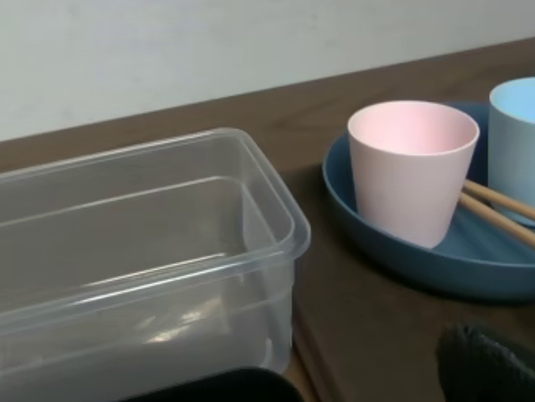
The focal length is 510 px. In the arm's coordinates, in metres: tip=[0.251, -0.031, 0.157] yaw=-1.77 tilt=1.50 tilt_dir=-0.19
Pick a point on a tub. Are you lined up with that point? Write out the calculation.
Tub: at (5, 277)
Where the gripper would land if lowered straight down: below the image
Offset right in the image ≈ -0.149 m
Offset up in the image ≈ 0.199 m
Image right, in the arm's axes = (cos(yaw), sin(yaw)) = (cos(-1.77), sin(-1.77)) = (-0.198, -0.980)
Image up, in the arm's axes = (-sin(yaw), cos(yaw)) = (0.980, -0.198)
Move = offset right * image right + offset up * image up = -0.149 * (-0.198, -0.980) + 0.199 * (0.980, -0.198) = (0.225, 0.107) m
New position = tip + move = (0.251, -0.031) + (0.225, 0.107) = (0.476, 0.076) m
Length of the move = sqrt(0.225^2 + 0.107^2) = 0.249 m
Lined up (within 0.02 m)? 0.249 >= 0.02, so no
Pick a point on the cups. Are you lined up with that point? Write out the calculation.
Cups: at (413, 168)
Where the gripper would land if lowered straight down: below the image
Offset right in the image ≈ 0.117 m
Offset up in the image ≈ 0.190 m
Image right, in the arm's axes = (cos(yaw), sin(yaw)) = (cos(-1.77), sin(-1.77)) = (-0.198, -0.980)
Image up, in the arm's axes = (-sin(yaw), cos(yaw)) = (0.980, -0.198)
Move = offset right * image right + offset up * image up = 0.117 * (-0.198, -0.980) + 0.190 * (0.980, -0.198) = (0.163, -0.152) m
New position = tip + move = (0.251, -0.031) + (0.163, -0.152) = (0.414, -0.183) m
Length of the move = sqrt(0.163^2 + (-0.152)^2) = 0.223 m
Lined up (within 0.02 m)? 0.223 >= 0.02, so no
